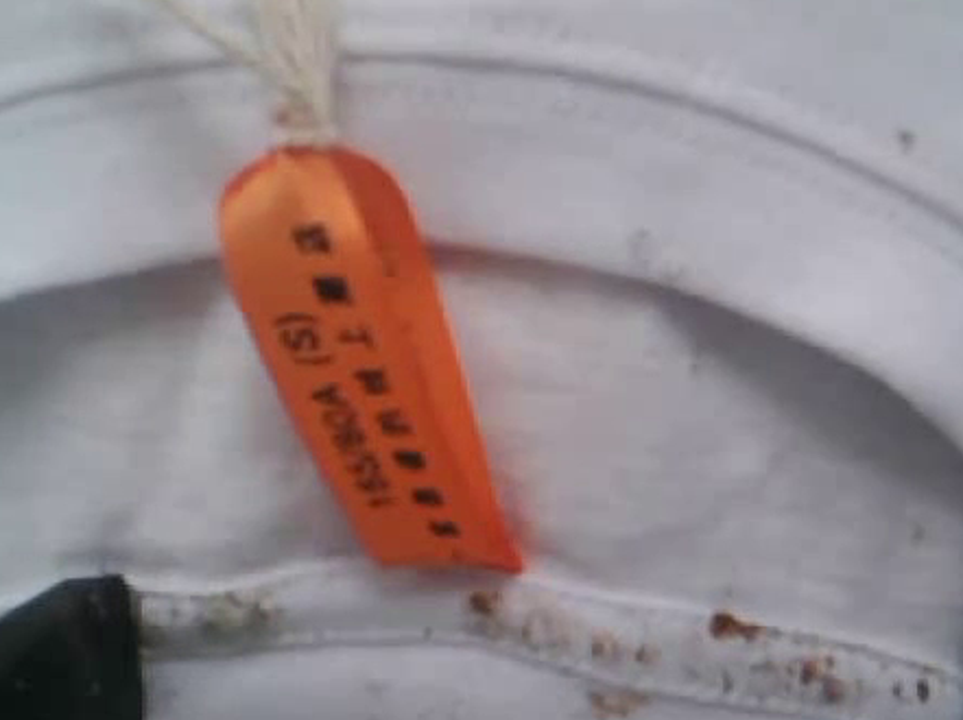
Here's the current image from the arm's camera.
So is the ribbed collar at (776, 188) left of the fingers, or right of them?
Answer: right
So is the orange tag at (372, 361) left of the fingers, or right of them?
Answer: left
